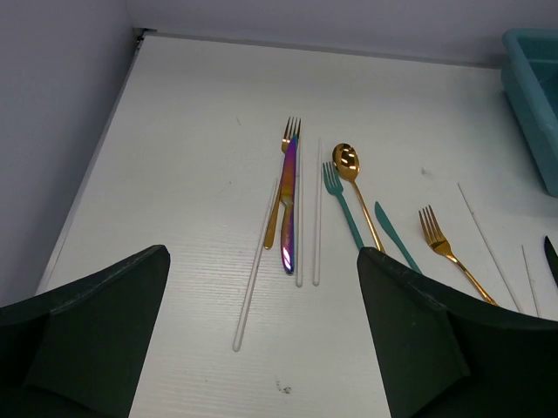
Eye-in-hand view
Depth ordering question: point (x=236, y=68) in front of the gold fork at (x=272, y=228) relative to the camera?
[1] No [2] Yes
1
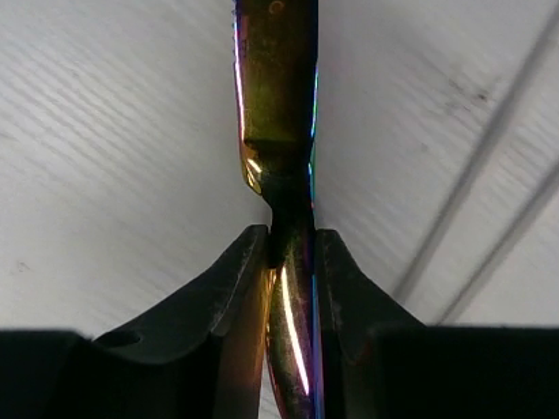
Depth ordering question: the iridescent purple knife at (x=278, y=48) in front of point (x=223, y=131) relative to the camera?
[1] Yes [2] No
1
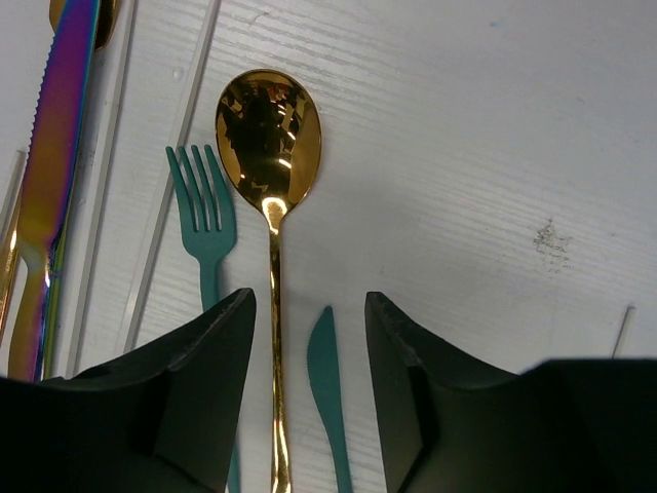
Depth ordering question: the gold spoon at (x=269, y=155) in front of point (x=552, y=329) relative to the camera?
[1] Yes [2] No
1
